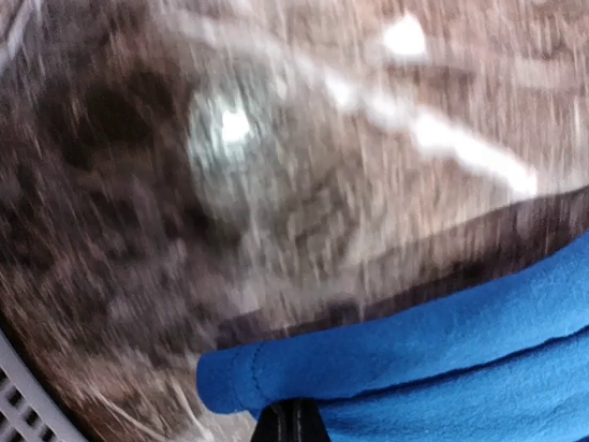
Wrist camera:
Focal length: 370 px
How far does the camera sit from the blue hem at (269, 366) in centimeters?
9.3

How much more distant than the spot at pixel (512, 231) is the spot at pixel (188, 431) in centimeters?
4.6

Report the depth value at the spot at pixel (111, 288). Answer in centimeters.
9.7

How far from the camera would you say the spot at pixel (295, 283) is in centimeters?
8.4

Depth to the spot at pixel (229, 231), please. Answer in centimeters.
8.3

